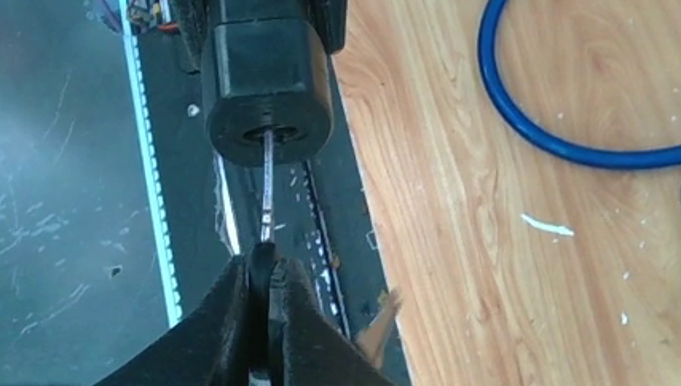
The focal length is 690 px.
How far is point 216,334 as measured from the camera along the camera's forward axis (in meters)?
0.099

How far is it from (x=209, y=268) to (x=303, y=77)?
1.277 ft

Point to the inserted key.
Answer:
[268, 189]

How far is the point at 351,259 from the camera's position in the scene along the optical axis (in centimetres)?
48.9

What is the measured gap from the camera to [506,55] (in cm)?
47.7

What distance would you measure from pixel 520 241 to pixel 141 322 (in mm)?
284

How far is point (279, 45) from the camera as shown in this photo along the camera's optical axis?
0.454 feet

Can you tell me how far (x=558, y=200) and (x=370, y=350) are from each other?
158 millimetres

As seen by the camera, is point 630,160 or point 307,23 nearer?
point 307,23

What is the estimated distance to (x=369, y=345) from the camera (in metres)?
0.467

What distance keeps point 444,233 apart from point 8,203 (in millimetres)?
370

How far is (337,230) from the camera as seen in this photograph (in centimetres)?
49.5

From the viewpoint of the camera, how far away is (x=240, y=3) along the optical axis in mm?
141

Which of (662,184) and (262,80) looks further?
(662,184)

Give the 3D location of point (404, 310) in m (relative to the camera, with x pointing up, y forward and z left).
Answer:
(-0.079, 0.466, -0.042)

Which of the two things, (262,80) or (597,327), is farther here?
(597,327)

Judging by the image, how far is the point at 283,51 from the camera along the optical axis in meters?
0.138

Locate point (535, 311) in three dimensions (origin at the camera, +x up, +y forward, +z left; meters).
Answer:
(-0.075, 0.444, -0.122)
